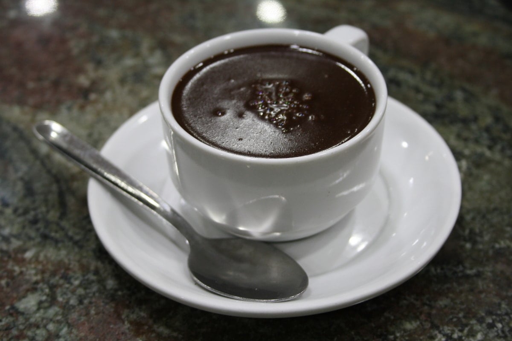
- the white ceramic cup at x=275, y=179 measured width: 8cm
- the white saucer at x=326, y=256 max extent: 14cm
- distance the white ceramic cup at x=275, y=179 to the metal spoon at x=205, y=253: 5cm
